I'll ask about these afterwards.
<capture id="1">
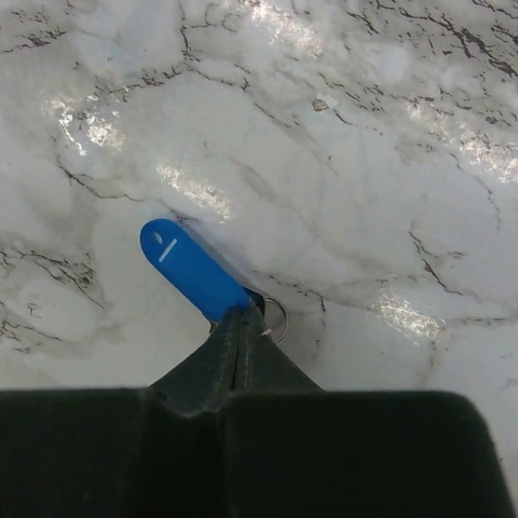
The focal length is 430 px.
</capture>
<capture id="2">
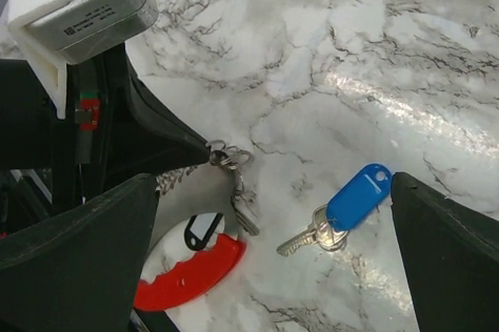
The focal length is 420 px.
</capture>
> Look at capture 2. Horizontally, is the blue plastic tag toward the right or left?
Right.
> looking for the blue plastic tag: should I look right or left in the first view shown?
Left.
